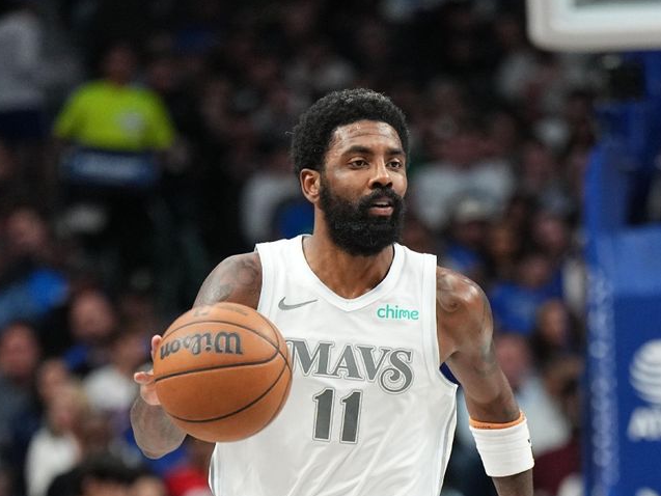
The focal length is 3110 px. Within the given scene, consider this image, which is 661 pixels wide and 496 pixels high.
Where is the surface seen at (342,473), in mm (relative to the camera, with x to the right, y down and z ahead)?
(33, 602, 8298)

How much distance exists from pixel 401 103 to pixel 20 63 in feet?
9.34

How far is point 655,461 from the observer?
12860 mm

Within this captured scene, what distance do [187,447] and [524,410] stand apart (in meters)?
1.84

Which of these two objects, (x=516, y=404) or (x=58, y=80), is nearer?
(x=516, y=404)

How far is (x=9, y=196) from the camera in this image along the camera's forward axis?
787 inches

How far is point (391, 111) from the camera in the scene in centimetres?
865

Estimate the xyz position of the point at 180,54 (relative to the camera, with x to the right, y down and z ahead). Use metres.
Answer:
(-1.12, -1.44, 23.19)

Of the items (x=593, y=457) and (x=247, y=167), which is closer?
(x=593, y=457)

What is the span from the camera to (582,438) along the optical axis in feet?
46.9

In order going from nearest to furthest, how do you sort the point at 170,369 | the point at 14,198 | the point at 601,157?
the point at 170,369 < the point at 601,157 < the point at 14,198

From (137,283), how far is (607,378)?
7331 millimetres

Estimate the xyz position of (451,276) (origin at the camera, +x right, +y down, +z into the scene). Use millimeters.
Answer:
(341, 80, 8732)

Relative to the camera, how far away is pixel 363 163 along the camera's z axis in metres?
8.45

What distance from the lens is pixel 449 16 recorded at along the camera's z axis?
81.0ft

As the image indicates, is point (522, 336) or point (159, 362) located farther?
point (522, 336)

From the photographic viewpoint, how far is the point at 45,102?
72.8 feet

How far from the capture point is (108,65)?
20.8 m

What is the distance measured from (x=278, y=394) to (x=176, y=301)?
12.2 meters

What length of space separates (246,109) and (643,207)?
28.9 feet

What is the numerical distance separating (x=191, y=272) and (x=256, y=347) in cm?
1259

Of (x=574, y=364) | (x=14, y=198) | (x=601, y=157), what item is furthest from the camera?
(x=14, y=198)

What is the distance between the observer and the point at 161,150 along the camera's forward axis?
21.0m
